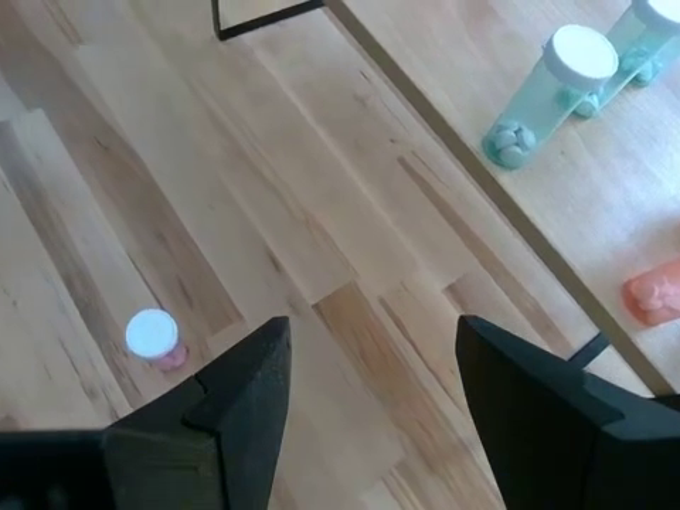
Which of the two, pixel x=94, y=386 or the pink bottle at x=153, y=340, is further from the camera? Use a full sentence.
Of the pair pixel x=94, y=386 and the pink bottle at x=153, y=340, the one farther out is pixel x=94, y=386.

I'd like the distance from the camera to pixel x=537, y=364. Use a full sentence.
The depth at pixel x=537, y=364 is 7.8 centimetres.

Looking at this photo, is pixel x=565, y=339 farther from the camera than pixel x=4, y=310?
yes

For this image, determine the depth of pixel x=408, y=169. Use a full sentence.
Looking through the camera, pixel x=408, y=169 is about 39.1 centimetres away.

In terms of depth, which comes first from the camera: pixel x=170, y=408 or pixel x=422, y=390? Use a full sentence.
When pixel x=170, y=408 and pixel x=422, y=390 are compared by distance to the camera, the closer is pixel x=170, y=408.

